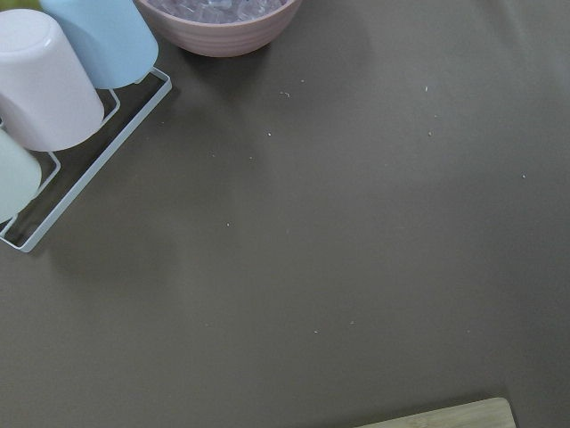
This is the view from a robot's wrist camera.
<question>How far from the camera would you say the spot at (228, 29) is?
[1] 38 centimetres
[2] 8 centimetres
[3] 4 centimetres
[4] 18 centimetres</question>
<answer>[1]</answer>
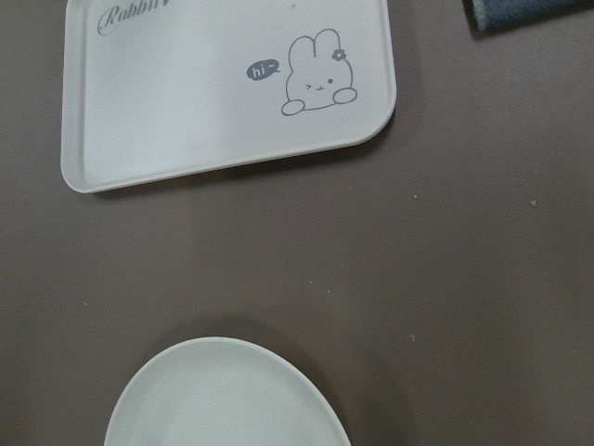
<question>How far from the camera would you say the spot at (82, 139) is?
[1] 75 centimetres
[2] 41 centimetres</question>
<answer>[2]</answer>
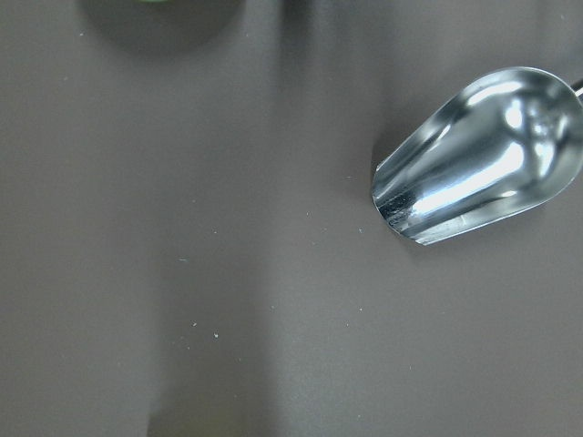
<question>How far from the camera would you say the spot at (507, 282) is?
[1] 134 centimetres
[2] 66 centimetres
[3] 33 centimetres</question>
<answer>[3]</answer>
